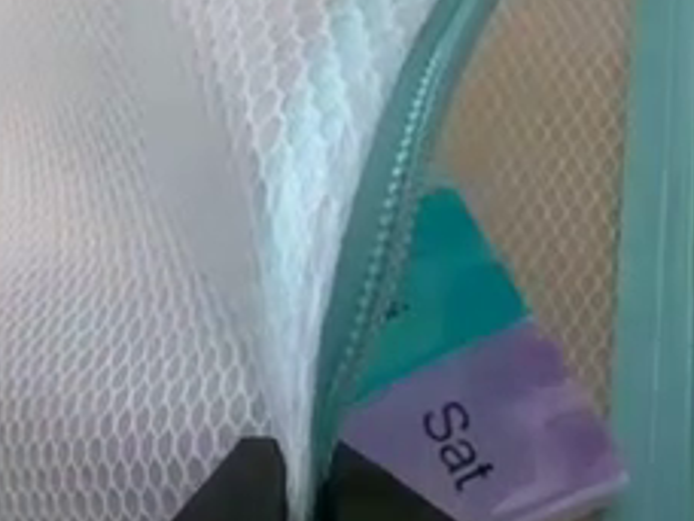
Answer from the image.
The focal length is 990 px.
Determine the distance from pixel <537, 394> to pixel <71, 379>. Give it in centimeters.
Approximately 9.0 centimeters.
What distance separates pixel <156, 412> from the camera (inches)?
Approximately 6.7 inches.
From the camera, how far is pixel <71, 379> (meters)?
Approximately 0.183 meters.
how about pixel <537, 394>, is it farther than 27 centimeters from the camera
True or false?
False.
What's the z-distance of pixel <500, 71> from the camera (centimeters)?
Approximately 24.1 centimeters.
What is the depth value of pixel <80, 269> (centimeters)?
Approximately 19.4 centimeters.
